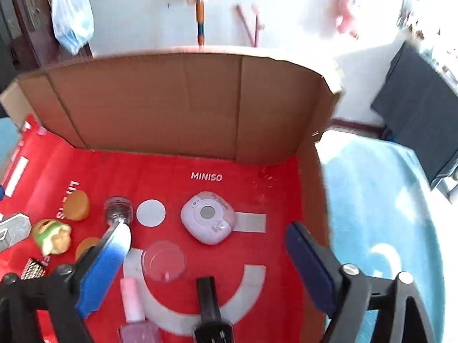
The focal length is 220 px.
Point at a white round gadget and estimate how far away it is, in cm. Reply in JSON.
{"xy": [208, 217], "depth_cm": 19.5}
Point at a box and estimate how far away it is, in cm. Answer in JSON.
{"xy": [240, 104], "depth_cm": 19.5}
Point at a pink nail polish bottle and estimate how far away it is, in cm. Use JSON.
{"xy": [141, 338], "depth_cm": 13.1}
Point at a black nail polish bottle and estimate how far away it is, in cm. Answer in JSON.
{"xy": [212, 335], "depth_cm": 13.3}
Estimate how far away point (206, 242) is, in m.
0.190
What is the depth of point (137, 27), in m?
0.963
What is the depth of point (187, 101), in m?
0.204
